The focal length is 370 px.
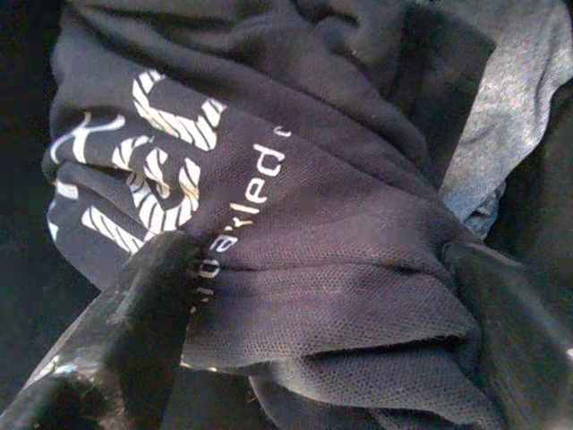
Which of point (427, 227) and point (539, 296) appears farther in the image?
point (427, 227)

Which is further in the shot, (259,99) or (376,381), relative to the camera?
(259,99)

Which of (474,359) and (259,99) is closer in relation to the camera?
(474,359)

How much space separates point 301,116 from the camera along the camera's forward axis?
4.08 inches

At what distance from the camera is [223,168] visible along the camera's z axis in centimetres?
9.8

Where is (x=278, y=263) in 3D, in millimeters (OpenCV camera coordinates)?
(-3, 12, 90)

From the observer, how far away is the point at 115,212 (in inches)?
4.49

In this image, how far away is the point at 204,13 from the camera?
0.324 feet

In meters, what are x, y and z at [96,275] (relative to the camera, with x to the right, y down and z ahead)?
(-0.058, 0.018, 0.109)

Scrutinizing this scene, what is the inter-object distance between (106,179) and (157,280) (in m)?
0.056

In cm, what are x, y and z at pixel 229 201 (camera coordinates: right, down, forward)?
(-1.6, -0.4, 10.0)

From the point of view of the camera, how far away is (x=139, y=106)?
0.103 m

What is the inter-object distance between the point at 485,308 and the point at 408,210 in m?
0.028

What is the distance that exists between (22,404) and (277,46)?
0.097m

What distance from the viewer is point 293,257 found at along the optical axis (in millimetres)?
89

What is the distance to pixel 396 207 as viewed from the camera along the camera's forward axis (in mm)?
92

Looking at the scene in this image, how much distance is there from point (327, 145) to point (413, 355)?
0.058 metres

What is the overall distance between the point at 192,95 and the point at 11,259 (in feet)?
0.285

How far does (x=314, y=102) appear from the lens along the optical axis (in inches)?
4.10

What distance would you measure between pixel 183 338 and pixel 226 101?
64 mm

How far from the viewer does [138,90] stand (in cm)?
10.2
